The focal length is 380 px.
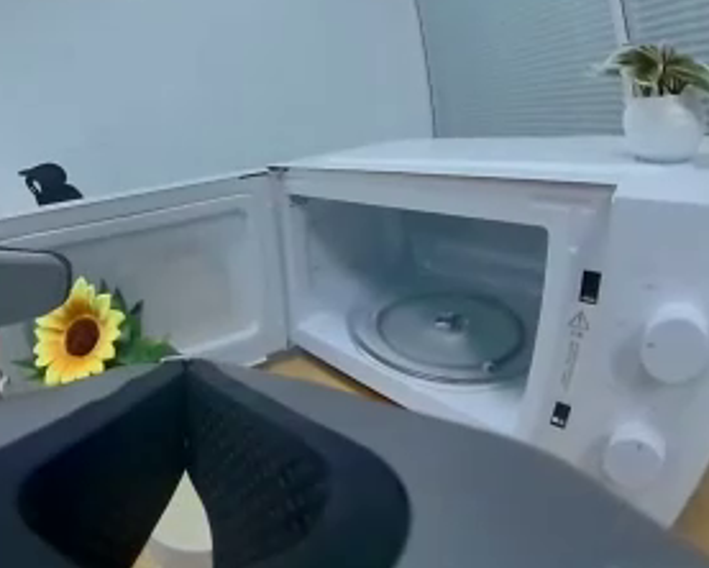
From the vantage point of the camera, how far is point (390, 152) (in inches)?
18.06

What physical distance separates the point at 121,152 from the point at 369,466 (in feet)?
6.830

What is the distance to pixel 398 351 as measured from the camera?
47.2 cm

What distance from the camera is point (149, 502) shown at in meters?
0.091

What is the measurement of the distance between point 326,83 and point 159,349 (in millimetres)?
1858

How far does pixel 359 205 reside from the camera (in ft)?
1.925

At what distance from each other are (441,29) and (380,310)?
5.173 feet

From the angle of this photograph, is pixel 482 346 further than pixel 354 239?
No

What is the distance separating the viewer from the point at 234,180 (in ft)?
1.312

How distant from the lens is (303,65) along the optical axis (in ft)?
5.845

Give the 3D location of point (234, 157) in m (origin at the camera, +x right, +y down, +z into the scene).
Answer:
(-0.589, -0.635, 1.840)

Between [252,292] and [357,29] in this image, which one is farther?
[357,29]

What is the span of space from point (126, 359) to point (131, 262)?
0.116 metres

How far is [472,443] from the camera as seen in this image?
83mm

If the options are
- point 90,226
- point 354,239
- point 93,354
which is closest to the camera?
point 93,354

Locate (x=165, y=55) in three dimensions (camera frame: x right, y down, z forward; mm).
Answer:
(-902, -1149, 1553)

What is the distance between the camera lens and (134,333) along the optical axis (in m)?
0.347

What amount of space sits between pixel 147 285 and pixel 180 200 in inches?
3.96

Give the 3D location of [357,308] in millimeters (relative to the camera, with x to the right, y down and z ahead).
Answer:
(4, 33, 556)

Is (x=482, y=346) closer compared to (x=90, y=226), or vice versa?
(x=90, y=226)

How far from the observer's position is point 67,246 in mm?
305

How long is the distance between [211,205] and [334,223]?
197 millimetres

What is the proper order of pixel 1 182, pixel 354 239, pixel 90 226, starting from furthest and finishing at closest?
pixel 1 182, pixel 354 239, pixel 90 226
